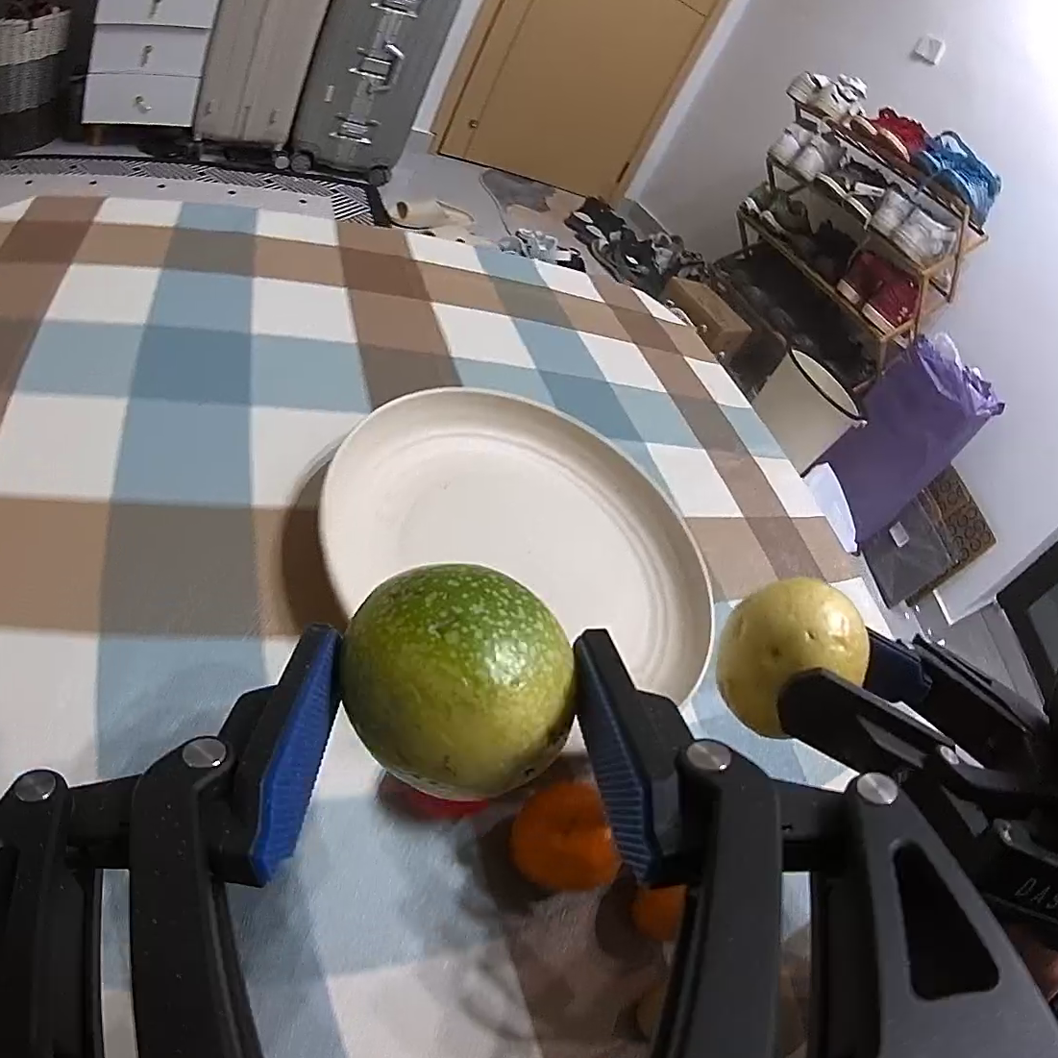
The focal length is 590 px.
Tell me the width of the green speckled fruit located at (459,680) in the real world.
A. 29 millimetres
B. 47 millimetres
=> B. 47 millimetres
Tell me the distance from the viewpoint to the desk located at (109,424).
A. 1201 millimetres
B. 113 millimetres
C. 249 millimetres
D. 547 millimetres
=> C. 249 millimetres
